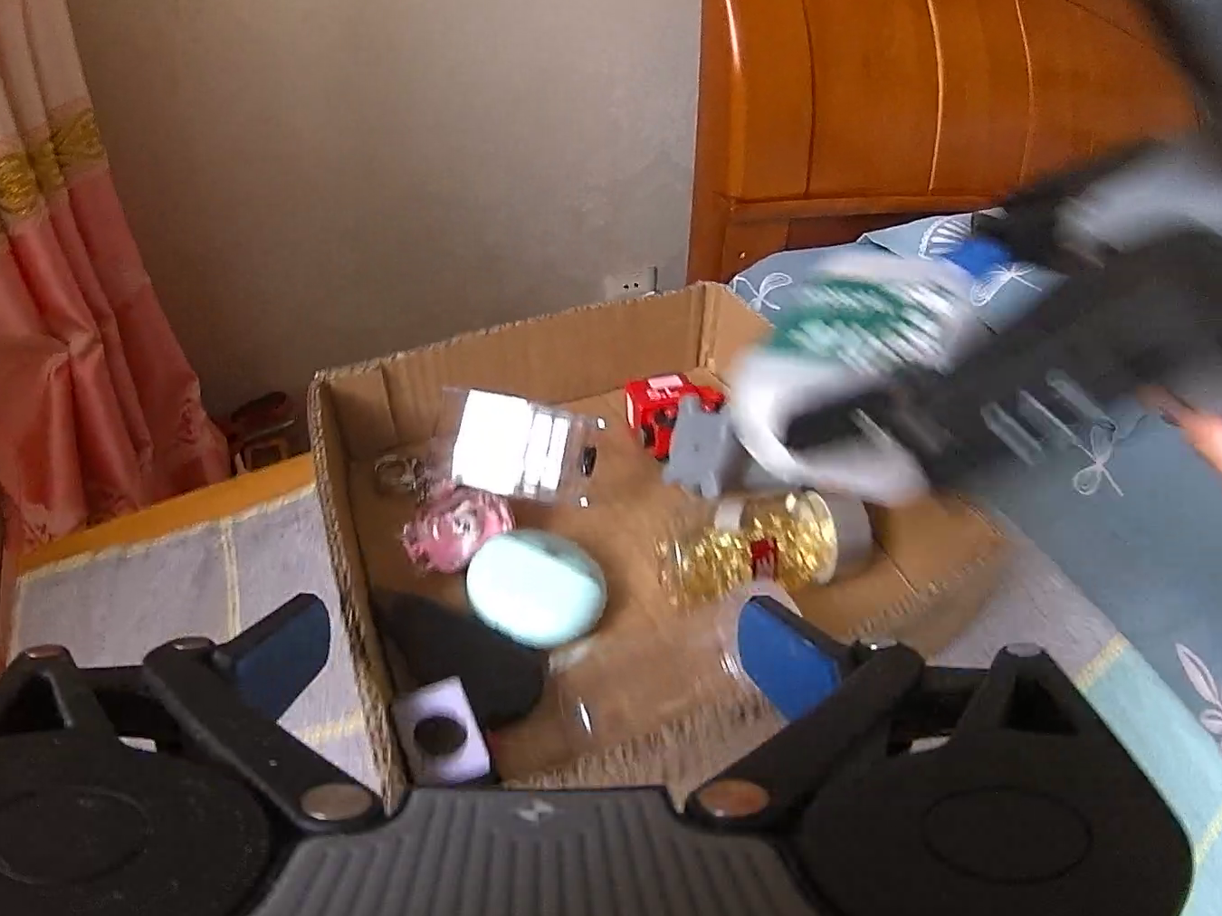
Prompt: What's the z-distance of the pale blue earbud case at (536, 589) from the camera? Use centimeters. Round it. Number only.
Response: 27

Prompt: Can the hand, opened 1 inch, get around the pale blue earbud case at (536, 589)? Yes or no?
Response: no

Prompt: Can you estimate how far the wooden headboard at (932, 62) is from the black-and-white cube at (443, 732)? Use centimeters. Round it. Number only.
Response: 101

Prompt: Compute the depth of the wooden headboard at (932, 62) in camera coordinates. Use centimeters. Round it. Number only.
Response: 72

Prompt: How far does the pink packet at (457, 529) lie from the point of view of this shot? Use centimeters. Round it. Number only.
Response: 30

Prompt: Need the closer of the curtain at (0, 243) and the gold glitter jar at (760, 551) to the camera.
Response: gold glitter jar

